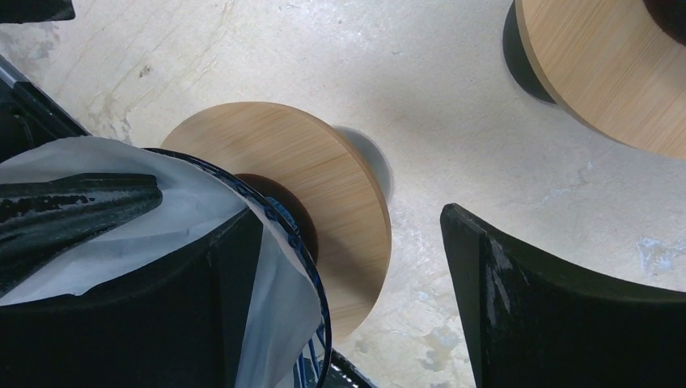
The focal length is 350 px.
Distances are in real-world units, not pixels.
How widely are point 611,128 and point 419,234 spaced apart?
0.18 meters

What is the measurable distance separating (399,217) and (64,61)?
0.35m

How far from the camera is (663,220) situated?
0.778 feet

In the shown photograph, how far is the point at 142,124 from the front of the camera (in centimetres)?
32.7

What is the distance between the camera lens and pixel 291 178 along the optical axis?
0.473ft

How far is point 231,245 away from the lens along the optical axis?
0.11m

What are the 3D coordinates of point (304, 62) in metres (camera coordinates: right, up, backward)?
(-0.035, 0.106, -0.273)

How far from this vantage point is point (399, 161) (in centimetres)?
27.4

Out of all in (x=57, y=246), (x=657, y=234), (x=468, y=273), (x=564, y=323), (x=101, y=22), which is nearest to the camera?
(x=564, y=323)

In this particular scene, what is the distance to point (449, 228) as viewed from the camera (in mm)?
138

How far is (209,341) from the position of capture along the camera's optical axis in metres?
0.10

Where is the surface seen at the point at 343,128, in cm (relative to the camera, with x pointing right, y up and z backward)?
(-0.5, 5.6, -27.8)

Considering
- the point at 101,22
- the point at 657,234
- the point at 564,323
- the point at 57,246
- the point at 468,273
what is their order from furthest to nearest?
the point at 101,22, the point at 657,234, the point at 468,273, the point at 57,246, the point at 564,323

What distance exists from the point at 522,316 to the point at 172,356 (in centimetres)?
8.1

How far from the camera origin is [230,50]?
28.6 centimetres

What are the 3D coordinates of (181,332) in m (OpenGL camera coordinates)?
(-0.040, -0.032, -0.083)

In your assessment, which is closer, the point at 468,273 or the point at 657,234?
the point at 468,273

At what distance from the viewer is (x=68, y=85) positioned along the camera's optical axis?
0.34 meters

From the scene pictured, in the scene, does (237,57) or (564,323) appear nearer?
(564,323)

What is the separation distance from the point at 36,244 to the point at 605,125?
163mm

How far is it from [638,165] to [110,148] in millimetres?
293

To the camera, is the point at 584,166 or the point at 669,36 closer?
the point at 669,36

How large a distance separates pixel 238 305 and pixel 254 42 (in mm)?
231
